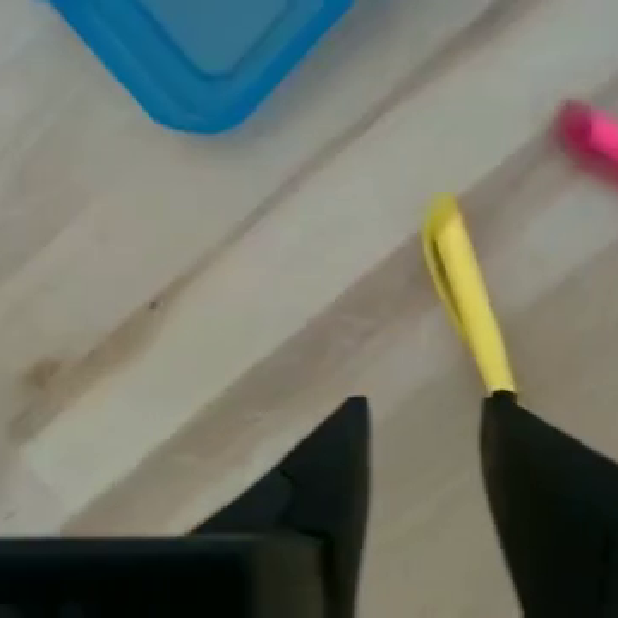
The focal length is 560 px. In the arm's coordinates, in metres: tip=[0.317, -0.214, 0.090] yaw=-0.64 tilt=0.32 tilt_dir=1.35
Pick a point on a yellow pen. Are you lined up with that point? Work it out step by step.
Yellow pen: pixel (467, 309)
Spot straight below the gripper: (430, 353)
Gap right in the image ≈ 0.013 m
Gap up in the image ≈ 0.016 m
Image right, in the arm's axes = (cos(yaw), sin(yaw)) = (cos(-0.64), sin(-0.64)) = (0.802, -0.597)
Image up, in the arm's axes = (-sin(yaw), cos(yaw)) = (0.597, 0.802)
Move = gap right × image right + gap up × image up = 0.013 × (0.802, -0.597) + 0.016 × (0.597, 0.802) = (0.020, 0.005) m
New position = tip + move = (0.317, -0.214) + (0.020, 0.005) = (0.337, -0.209) m
Length of the move = √(0.020² + 0.005²) = 0.021 m
Lined up (within 0.02 m)? 0.021 ≥ 0.02, so no
